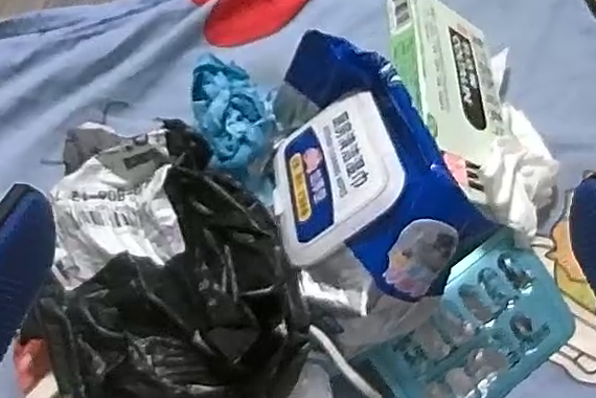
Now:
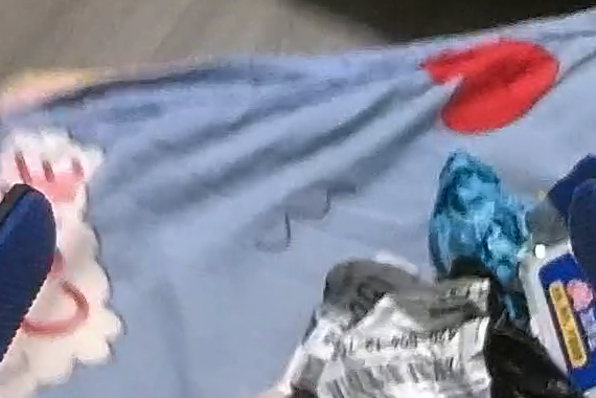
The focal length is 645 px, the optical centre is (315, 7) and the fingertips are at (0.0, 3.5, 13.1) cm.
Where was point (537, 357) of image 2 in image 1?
[219, 194]
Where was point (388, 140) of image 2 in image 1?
[153, 59]
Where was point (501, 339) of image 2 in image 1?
[182, 178]
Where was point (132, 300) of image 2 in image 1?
out of view
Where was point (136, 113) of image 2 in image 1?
out of view
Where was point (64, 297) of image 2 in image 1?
out of view
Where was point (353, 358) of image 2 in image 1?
[59, 205]
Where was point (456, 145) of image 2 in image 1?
[214, 54]
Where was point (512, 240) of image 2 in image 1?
[253, 121]
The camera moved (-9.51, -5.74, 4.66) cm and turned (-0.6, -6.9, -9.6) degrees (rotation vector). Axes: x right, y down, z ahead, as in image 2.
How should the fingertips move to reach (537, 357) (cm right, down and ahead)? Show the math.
Match in image 1: (219, 194)
Lens distortion: too large to triangulate
Depth by eye ≈ 18.8 cm
Right of the camera ≈ 7.6 cm
Down from the camera ≈ 12.0 cm
Offset = (right, down, depth) − fingertips = (7.6, 12.0, 18.8) − (0.0, 3.5, 13.1) = (7.6, 8.5, 5.7) cm
Would closing now pinch that exact spot? no
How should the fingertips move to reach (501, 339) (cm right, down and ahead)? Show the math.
Match in image 1: (182, 178)
Lens distortion: too large to triangulate
Depth by eye ≈ 19.1 cm
Right of the camera ≈ 6.3 cm
Down from the camera ≈ 11.3 cm
Offset = (right, down, depth) − fingertips = (6.3, 11.3, 19.1) − (0.0, 3.5, 13.1) = (6.3, 7.8, 6.0) cm
Would closing now pinch that exact spot? no
